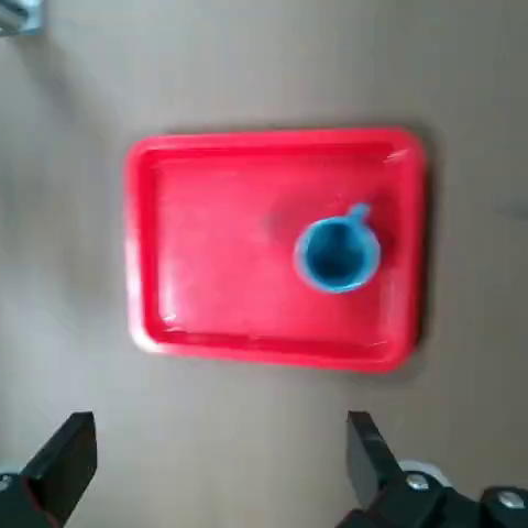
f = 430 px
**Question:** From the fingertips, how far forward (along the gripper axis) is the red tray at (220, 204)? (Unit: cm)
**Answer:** Approx. 37.5 cm.

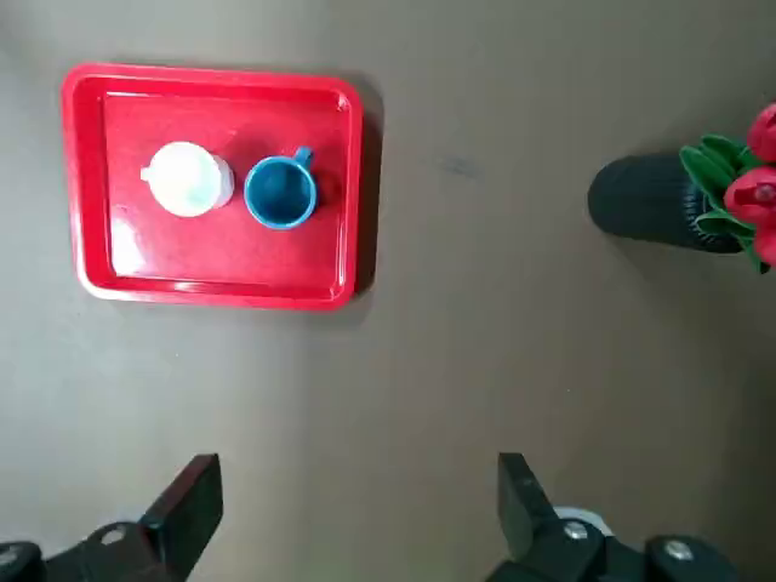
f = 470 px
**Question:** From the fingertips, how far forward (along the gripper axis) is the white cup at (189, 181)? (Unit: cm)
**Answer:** Approx. 37.1 cm.

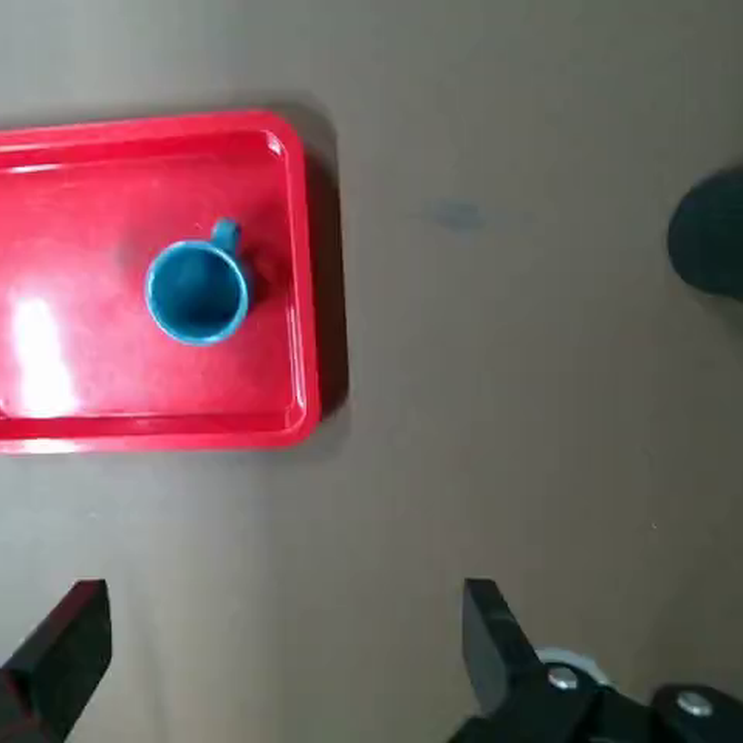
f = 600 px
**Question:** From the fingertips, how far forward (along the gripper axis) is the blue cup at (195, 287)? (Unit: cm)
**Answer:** Approx. 34.7 cm.

